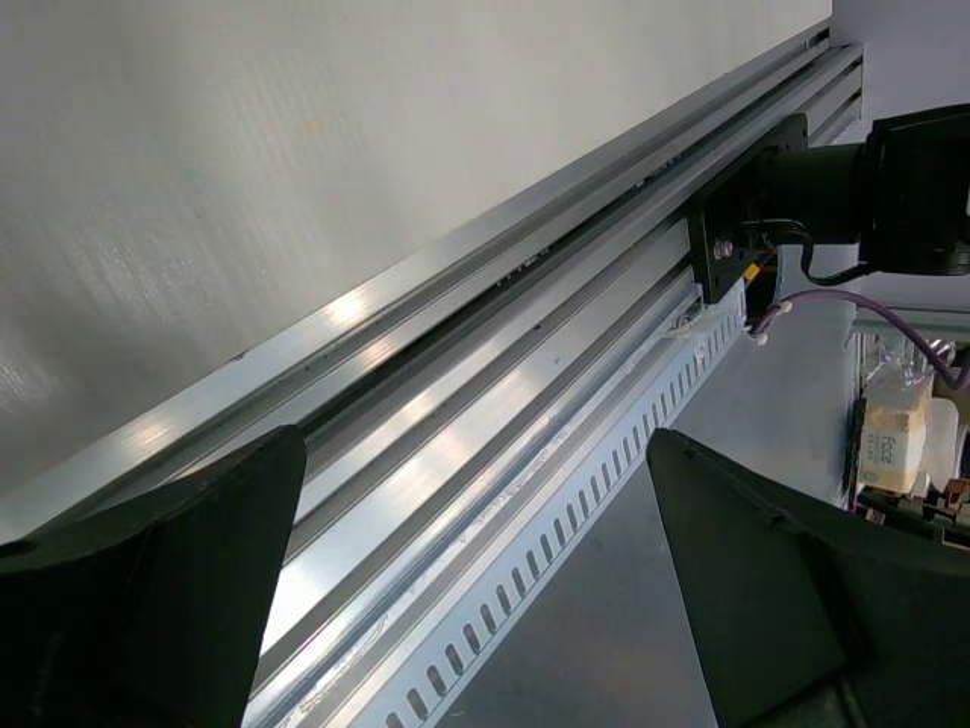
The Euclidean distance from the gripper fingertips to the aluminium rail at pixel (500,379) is 10cm.
